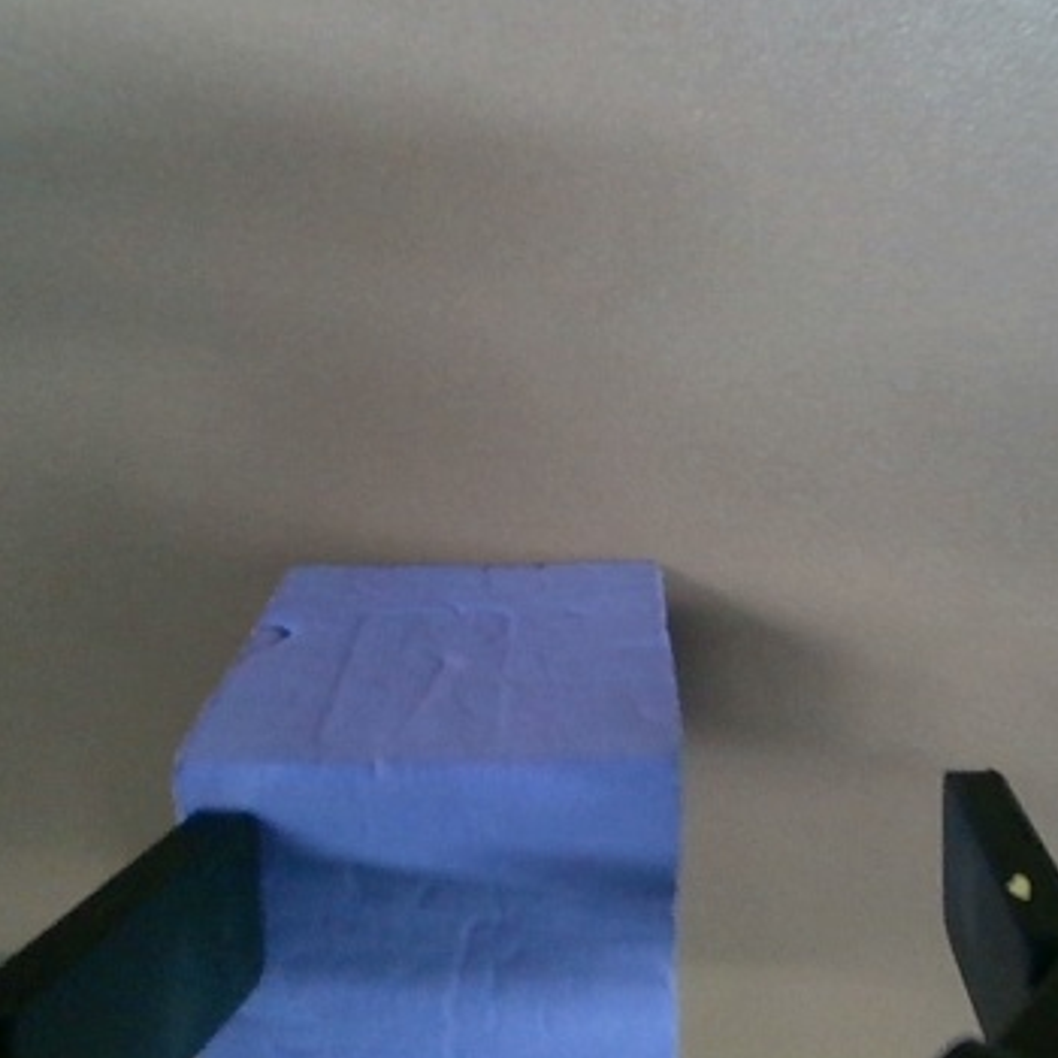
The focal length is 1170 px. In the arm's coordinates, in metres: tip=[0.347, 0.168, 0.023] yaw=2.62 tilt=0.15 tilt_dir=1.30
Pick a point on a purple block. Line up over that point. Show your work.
Purple block: pixel (445, 799)
Spot straight below the gripper: (600, 790)
Offset right in the picture ≈ -0.018 m
Offset up in the picture ≈ 0.015 m
Picture right, in the arm's axes = (cos(yaw), sin(yaw)) = (cos(2.62), sin(2.62)) = (-0.867, 0.498)
Picture up, in the arm's axes = (-sin(yaw), cos(yaw)) = (-0.498, -0.867)
Move = offset right × picture right + offset up × picture up = -0.018 × (-0.867, 0.498) + 0.015 × (-0.498, -0.867) = (0.008, -0.022) m
New position = tip + move = (0.347, 0.168) + (0.008, -0.022) = (0.355, 0.146) m
Distance to move = √(0.008² + (-0.022)²) = 0.023 m
Lined up to begin with (within 0.02 m)? 0.023 ≥ 0.02, so no
